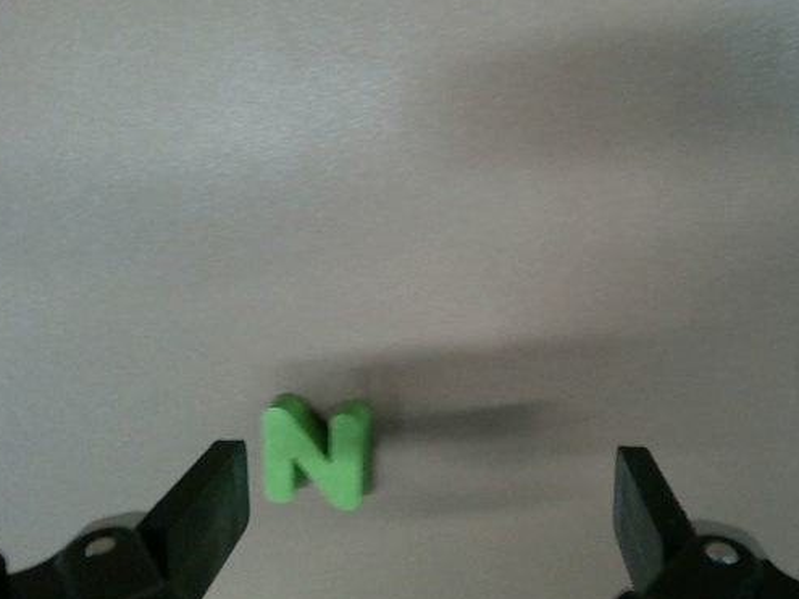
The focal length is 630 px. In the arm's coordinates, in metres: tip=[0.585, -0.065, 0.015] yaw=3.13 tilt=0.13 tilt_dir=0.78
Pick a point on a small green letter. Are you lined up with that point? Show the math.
Small green letter: at (296, 438)
Spot straight below the gripper: (443, 435)
Error right in the image ≈ -0.043 m
Error up in the image ≈ 0.003 m
Image right, in the arm's axes = (cos(yaw), sin(yaw)) = (cos(3.13), sin(3.13)) = (-1.000, 0.012)
Image up, in the arm's axes = (-sin(yaw), cos(yaw)) = (-0.012, -1.000)
Move = error right × image right + error up × image up = -0.043 × (-1.000, 0.012) + 0.003 × (-0.012, -1.000) = (0.043, -0.004) m
Goal = tip + move = (0.585, -0.065) + (0.043, -0.004) = (0.628, -0.069) m
Distance to move = √(0.043² + (-0.004)²) = 0.043 m
Lined up (within 0.02 m)? 0.043 ≥ 0.02, so no
